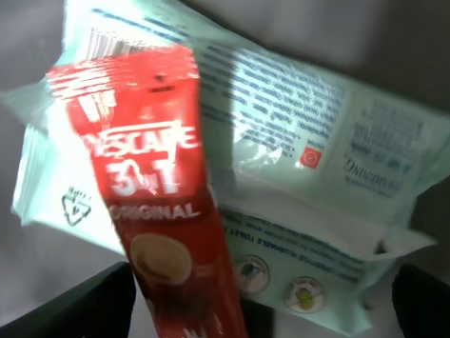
Is the gripper pointing at the red stick pack tightly enough, meaning within 0.05 metres?
nope
What's the approach-axis offset to the red stick pack from the fingertips?
about 0.005 metres
Before grasping, in my camera's picture, do I need to go up or down to point straight at the packet at pixel (327, 150)?
up
How far should the end effector advance along its axis to be level with the packet at pixel (327, 150)?
about 0.014 metres
